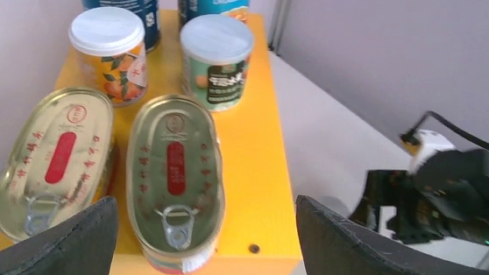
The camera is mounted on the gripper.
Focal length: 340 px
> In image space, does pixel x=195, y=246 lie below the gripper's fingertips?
Yep.
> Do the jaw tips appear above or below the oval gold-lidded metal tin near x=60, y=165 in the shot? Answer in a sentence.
In the shot, the jaw tips are below the oval gold-lidded metal tin near x=60, y=165.
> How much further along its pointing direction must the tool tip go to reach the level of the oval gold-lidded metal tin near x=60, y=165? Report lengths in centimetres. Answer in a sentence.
Projected onto the approach axis, the distance from the fingertips to the oval gold-lidded metal tin near x=60, y=165 comes to 8.1 centimetres.
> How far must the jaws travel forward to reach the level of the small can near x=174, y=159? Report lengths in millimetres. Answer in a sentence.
The approach-axis offset between the TCP and the small can near x=174, y=159 is 91 millimetres.
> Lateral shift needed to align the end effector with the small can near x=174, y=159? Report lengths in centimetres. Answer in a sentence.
The off-center distance of the small can near x=174, y=159 from the gripper centerline is 2.6 centimetres left.
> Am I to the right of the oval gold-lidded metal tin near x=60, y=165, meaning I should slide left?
yep
